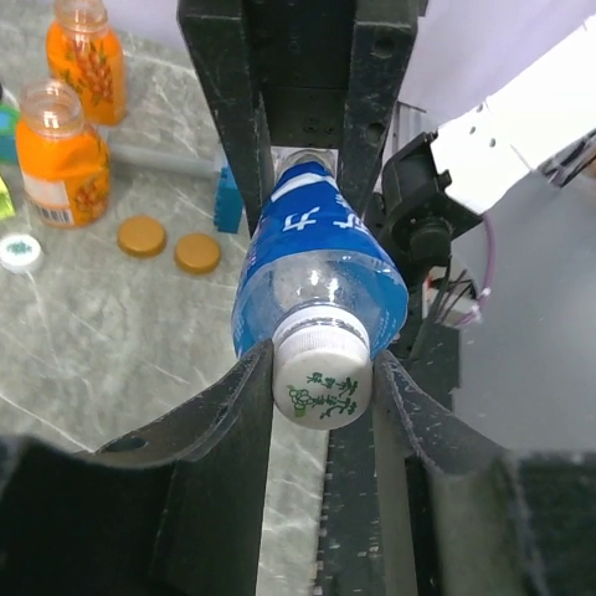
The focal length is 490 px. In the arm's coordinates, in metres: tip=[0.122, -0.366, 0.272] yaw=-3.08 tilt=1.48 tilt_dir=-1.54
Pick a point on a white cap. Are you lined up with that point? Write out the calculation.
White cap: pixel (322, 354)
Going straight down, the gripper lands at: (328, 358)
Gap right in the image ≈ -0.006 m
Gap up in the image ≈ -0.008 m
Image right, in the arm's axes = (cos(yaw), sin(yaw)) = (cos(-3.08), sin(-3.08)) = (-0.998, -0.062)
Image up, in the arm's axes = (-sin(yaw), cos(yaw)) = (0.062, -0.998)
Move = gap right · image right + gap up · image up = -0.006 · (-0.998, -0.062) + (-0.008) · (0.062, -0.998) = (0.005, 0.008) m
Goal = tip + move = (0.122, -0.366) + (0.005, 0.008) = (0.127, -0.358) m
Length of the move = √(0.005² + 0.008²) = 0.009 m
Lined up (within 0.02 m)? 0.009 < 0.02, so yes
